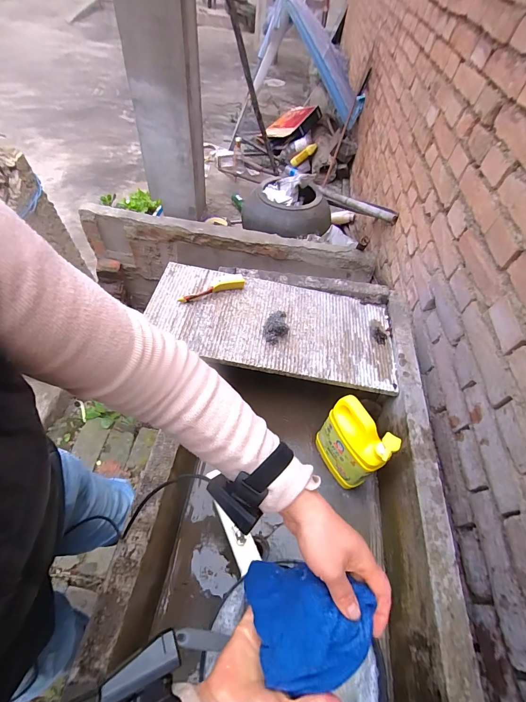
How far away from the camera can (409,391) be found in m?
0.68

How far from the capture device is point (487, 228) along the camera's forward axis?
0.70m

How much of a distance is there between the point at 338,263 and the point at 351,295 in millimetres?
485

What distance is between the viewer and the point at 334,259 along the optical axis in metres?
1.28

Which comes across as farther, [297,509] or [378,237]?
[378,237]

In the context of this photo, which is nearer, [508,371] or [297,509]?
[297,509]

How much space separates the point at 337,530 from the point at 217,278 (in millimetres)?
625

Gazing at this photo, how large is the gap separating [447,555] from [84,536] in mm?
649

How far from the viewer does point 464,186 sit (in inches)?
31.69

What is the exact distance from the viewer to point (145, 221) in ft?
4.08

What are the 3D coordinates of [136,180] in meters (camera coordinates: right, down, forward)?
(-0.918, -1.237, 2.313)

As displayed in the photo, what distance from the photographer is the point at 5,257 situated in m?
0.18

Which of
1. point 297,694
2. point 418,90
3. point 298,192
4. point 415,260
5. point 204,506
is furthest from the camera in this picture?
point 298,192

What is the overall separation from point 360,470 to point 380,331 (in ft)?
1.12

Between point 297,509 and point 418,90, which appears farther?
point 418,90

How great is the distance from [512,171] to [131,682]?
985mm

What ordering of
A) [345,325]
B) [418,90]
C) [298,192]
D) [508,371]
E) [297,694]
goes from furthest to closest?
[298,192] > [418,90] > [345,325] > [508,371] > [297,694]

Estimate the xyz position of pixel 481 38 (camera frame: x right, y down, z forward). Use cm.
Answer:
(58.3, -83.3, 85.1)

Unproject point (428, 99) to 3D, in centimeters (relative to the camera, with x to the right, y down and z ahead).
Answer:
(61.6, -93.5, 118.4)

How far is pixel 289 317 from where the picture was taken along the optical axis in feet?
2.58

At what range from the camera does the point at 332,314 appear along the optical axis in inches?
32.11

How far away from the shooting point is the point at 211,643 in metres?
0.48

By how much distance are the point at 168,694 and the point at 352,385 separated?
0.56 meters
